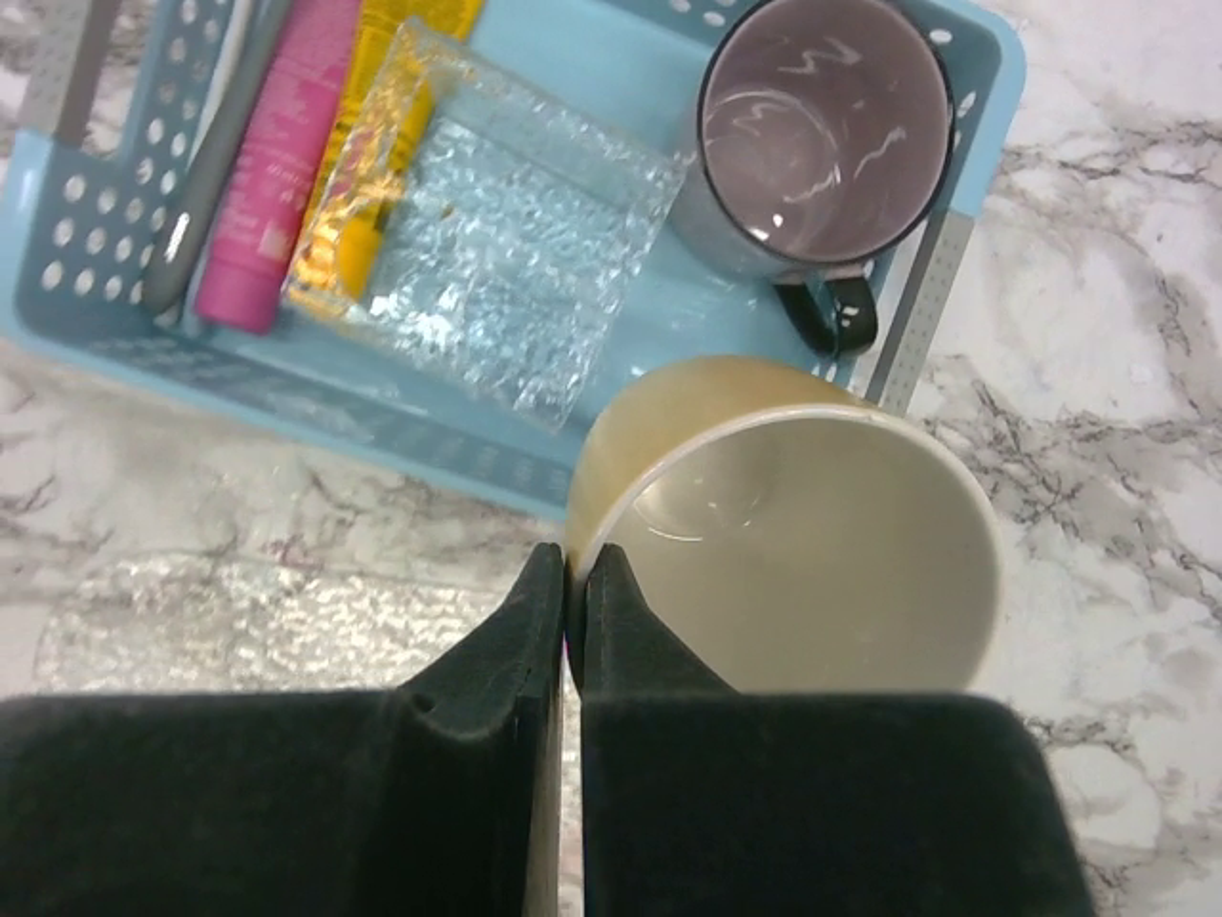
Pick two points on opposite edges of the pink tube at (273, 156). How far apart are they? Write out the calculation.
Real size ~ 2.8 cm
Endpoints: (241, 147), (316, 169)
Size in the image = sqrt((316 - 241)**2 + (169 - 147)**2) = 78 px
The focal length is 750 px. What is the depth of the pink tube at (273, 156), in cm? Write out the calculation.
Distance = focal length * real size / size in the image = 750 * 2.8 / 78 = 26.9 cm
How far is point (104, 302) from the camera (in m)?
0.268
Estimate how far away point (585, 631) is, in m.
0.098
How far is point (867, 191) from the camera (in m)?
0.271
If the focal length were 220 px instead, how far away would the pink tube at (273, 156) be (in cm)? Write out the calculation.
Distance = focal length * real size / size in the image = 220 * 2.8 / 78 = 7.9 cm
